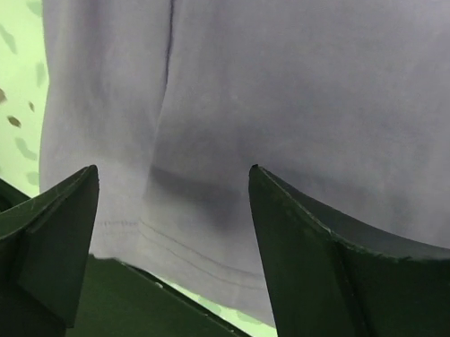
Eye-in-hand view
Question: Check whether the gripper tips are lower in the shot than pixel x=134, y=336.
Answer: No.

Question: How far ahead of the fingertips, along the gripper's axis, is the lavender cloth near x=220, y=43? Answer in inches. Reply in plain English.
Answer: The approach-axis offset between the TCP and the lavender cloth is 1.7 inches.

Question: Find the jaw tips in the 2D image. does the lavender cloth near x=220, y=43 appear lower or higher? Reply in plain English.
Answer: The lavender cloth near x=220, y=43 is higher in the 2D image.

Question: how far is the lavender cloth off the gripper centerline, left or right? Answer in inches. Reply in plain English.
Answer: Compared with the fingertips, the lavender cloth sits off to the side by 0.8 inches to the right.

